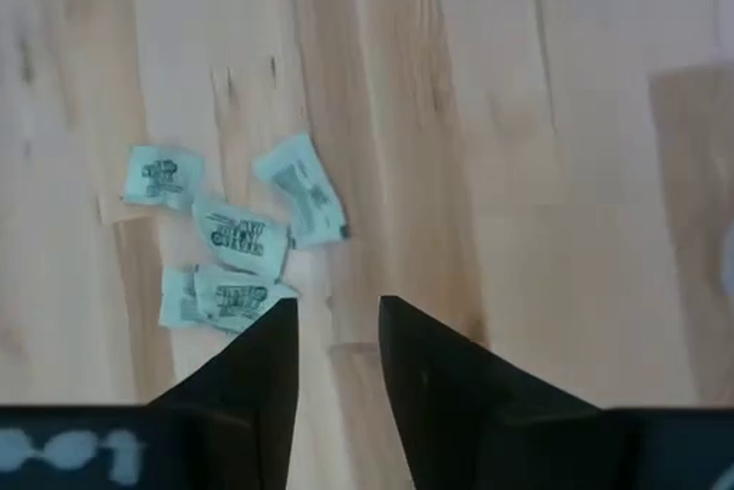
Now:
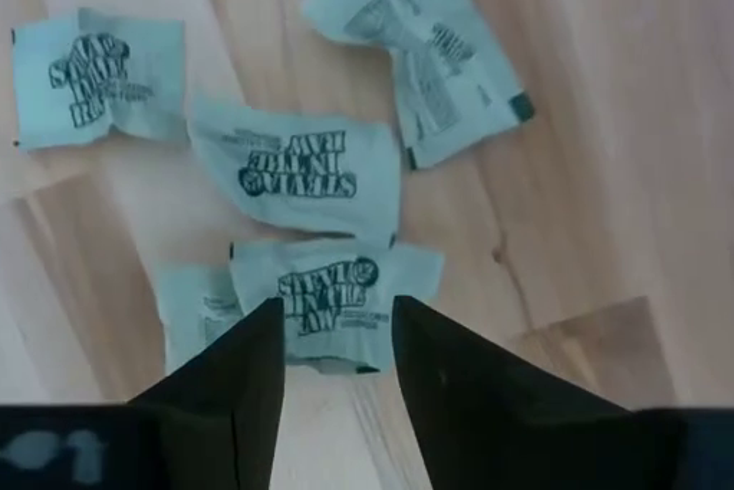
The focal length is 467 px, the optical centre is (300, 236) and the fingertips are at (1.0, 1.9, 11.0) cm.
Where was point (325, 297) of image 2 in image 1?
[238, 301]
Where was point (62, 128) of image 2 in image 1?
[141, 195]
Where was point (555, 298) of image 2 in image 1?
[352, 329]
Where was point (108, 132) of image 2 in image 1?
[160, 203]
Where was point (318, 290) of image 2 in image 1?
[235, 297]
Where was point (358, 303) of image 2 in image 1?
[254, 307]
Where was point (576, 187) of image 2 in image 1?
[369, 276]
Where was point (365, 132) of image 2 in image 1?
[273, 226]
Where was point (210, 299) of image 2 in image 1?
[185, 288]
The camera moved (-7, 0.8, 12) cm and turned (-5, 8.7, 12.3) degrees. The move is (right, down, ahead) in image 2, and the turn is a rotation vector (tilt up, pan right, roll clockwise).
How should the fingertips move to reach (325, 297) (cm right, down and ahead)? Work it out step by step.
Same point in image 1: (238, 301)
Lens distortion: small
Without the rotation = (238, 301) rotated by (5, -8.7, -12.3) degrees = (177, 281)
Shift in x = 177 - 325 = -148 px
Pixels from centre = 177 - 300 = -123 px
Depth = (focal length · move right - pixels from centre · move ahead) / shift = (467 · (-7) - (-123) · 12) / (-148) = (-3269 - (-1476)) / (-148) = -1793 / (-148) = 12.1 cm
Right of the camera = (x - centre x) · depth / focal length = (325 - 300) · 12.1 / 467 = 0.6 cm
Down from the camera = (y - centre y) · depth / focal length = (297 - 236) · 12.1 / 467 = 1.6 cm
From the fingertips = (right, down, depth) - fingertips = (0.6, 1.6, 12.1) - (1.0, 1.9, 11.0) = (-0.4, -0.3, 1.1) cm
Is that point where the fingertips would close? maybe
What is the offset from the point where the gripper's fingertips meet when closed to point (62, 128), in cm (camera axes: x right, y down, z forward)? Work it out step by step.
Same point in image 1: (141, 195)
Lens distortion: small
Without the rotation = (141, 195) rotated by (5, -8.7, -12.3) degrees = (45, 195)
Shift in y = 195 - 128 = 67 px
Pixels from centre = 195 - 236 = -41 px
Depth = (focal length · move down - pixels from centre · move ahead) / shift = (467 · 0.8 - (-41) · 12) / 67 = (373.6 - (-492)) / 67 = 865.6 / 67 = 12.9 cm
Right of the camera = (x - centre x) · depth / focal length = (62 - 300) · 12.9 / 467 = -6.6 cm
Down from the camera = (y - centre y) · depth / focal length = (128 - 236) · 12.9 / 467 = -3.0 cm
From the fingertips = (right, down, depth) - fingertips = (-6.6, -3.0, 12.9) - (1.0, 1.9, 11.0) = (-7.6, -4.9, 1.9) cm
Is that point where the fingertips would close? no
